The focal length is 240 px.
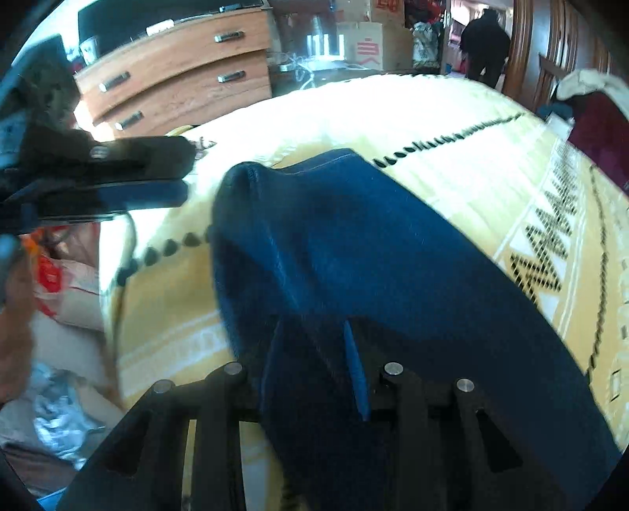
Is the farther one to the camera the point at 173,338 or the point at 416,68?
the point at 416,68

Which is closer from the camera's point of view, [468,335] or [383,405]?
[383,405]

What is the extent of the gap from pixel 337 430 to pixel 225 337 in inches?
2.88

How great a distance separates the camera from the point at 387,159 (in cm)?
22.9

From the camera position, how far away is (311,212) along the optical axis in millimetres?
151

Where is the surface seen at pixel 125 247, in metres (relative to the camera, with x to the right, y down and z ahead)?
(-0.158, -0.013, 0.160)

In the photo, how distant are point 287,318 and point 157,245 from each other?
12.5 centimetres

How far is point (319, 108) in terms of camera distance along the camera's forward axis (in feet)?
1.009

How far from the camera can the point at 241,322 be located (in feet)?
0.392

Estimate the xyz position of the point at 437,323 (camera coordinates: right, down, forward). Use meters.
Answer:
(0.067, 0.033, 0.115)

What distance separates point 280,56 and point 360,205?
1166mm

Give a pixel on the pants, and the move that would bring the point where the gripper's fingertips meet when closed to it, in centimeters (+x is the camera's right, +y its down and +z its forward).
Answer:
(354, 252), offset (2.3, -4.3, 0.9)

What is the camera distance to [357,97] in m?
0.343

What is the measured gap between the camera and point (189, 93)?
2.140ft

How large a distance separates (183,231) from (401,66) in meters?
1.614

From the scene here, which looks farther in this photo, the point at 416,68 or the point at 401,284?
the point at 416,68

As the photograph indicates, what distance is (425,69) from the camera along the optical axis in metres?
1.162

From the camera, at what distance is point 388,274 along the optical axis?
0.131 m
